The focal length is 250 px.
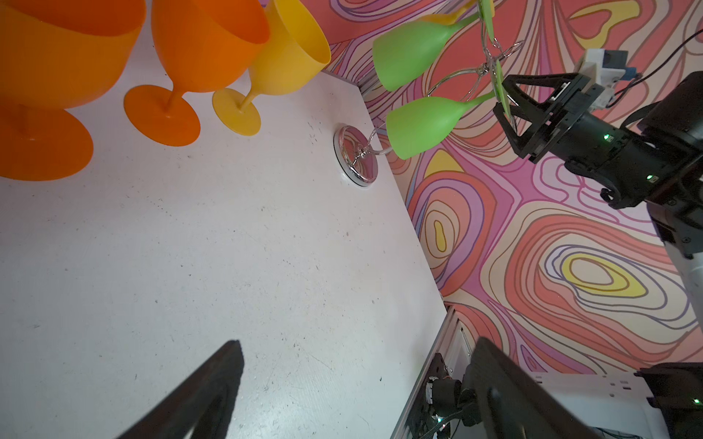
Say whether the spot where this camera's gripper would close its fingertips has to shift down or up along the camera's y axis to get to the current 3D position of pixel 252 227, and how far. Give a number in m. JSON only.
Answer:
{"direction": "up", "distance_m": 0.035}

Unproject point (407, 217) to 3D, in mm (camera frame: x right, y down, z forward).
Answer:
(161, 6, 740)

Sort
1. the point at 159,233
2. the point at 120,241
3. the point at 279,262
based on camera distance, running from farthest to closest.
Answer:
the point at 279,262, the point at 159,233, the point at 120,241

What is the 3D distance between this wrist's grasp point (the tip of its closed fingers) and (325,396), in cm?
31.5

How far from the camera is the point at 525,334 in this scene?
68.8cm

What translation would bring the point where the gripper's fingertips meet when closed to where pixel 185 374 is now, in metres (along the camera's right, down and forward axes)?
(-0.163, 0.094, 0.145)

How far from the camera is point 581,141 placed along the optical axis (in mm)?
309

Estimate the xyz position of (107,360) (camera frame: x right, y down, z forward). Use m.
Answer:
(-0.205, 0.112, 0.204)

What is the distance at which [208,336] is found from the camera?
0.263 meters

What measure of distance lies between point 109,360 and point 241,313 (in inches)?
4.48

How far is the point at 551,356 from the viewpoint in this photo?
2.175 feet

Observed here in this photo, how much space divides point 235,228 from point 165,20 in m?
0.207

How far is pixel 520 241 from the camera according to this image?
65.2 centimetres

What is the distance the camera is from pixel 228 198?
33.0cm

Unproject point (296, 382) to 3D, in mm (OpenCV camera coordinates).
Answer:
(-75, 203, 320)

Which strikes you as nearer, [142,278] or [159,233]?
[142,278]

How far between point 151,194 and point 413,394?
1.779 ft

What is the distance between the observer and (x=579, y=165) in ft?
1.052

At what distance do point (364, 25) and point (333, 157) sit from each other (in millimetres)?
329

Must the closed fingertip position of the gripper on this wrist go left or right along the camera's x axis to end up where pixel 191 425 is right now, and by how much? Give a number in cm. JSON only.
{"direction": "left", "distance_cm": 4.3}

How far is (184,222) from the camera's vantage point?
0.920 feet

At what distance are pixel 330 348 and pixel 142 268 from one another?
0.857ft

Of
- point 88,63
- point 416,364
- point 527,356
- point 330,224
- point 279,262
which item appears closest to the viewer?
point 88,63

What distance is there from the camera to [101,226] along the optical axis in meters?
0.227

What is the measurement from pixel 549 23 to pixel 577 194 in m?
0.372

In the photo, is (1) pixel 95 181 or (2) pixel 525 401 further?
(1) pixel 95 181
